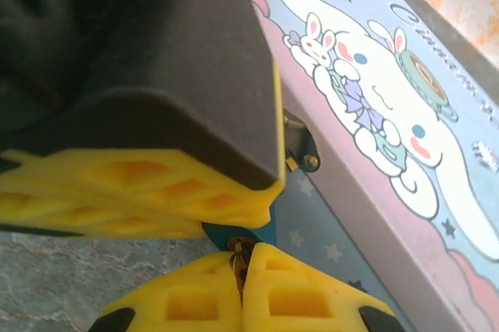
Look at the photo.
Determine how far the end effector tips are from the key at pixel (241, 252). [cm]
Looks like 0.9cm.

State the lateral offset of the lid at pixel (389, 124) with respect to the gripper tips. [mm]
About 53mm right, I think.

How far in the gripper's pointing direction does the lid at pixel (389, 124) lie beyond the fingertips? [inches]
2.0in ahead.

